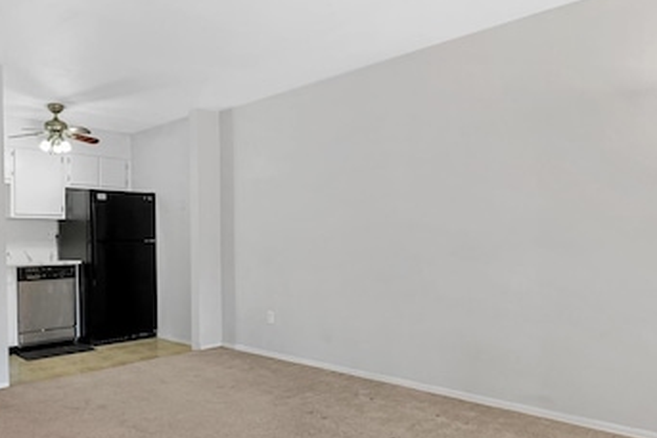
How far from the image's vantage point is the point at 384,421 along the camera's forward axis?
3260 millimetres

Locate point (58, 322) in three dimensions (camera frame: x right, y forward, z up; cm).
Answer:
(-290, 515, -111)

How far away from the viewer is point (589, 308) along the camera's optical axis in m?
3.38

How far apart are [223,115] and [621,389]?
13.0 feet

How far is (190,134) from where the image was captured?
17.5 feet

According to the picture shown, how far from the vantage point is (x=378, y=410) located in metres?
3.47

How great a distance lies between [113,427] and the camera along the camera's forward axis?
113 inches

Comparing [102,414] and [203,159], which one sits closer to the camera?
[102,414]

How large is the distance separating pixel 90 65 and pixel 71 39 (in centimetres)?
53

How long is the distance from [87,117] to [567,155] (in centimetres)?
446

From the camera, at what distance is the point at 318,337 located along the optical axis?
457 centimetres

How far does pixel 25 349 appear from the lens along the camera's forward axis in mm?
4866

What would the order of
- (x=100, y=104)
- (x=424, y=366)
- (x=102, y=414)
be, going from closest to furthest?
(x=102, y=414)
(x=424, y=366)
(x=100, y=104)

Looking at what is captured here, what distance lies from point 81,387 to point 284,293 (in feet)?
6.40

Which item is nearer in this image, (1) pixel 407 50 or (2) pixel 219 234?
(1) pixel 407 50

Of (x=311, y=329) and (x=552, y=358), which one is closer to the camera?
(x=552, y=358)

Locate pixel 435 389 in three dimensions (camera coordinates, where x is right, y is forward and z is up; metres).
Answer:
(0.71, 3.91, -1.21)

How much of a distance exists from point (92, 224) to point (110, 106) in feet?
4.17

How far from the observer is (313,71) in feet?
14.4

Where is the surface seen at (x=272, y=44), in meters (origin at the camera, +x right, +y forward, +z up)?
(-0.42, 3.73, 1.21)

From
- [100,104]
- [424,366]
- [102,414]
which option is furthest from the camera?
[100,104]

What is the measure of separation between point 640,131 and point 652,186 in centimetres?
30

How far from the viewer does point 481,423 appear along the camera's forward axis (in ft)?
10.9
